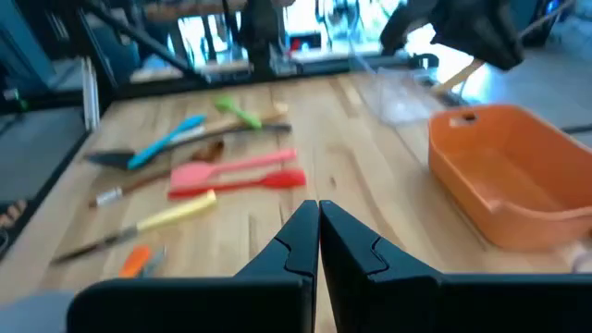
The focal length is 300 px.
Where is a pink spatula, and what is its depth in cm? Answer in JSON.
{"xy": [191, 174], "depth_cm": 47.9}
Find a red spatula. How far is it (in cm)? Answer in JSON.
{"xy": [284, 178], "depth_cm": 45.8}
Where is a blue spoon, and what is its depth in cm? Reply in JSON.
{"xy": [191, 121], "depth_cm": 60.1}
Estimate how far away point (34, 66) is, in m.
2.855
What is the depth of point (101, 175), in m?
0.502
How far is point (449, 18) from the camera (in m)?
0.281
